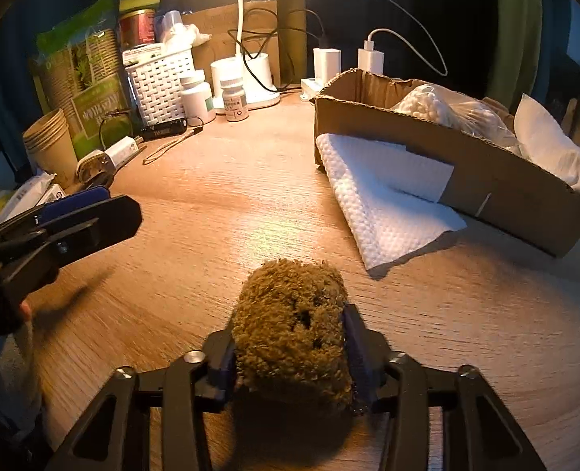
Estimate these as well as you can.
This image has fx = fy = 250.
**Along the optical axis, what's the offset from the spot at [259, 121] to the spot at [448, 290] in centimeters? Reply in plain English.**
Depth difference is -16.3 centimetres.

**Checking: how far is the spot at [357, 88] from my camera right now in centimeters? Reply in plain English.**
Maybe 23.6 centimetres.

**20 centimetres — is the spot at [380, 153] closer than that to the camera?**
yes

